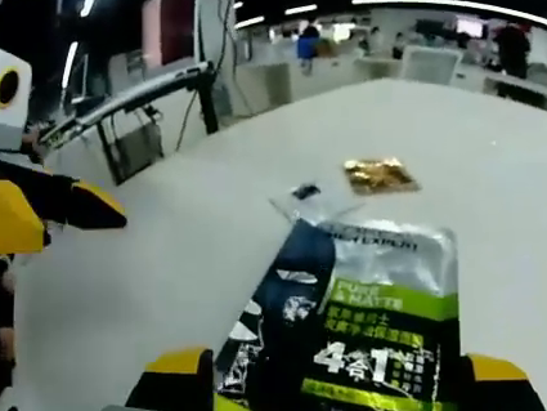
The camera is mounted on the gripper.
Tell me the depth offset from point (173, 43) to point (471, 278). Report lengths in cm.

-36.3

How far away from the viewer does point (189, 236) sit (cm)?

22.9

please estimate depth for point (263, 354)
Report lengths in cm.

12.2

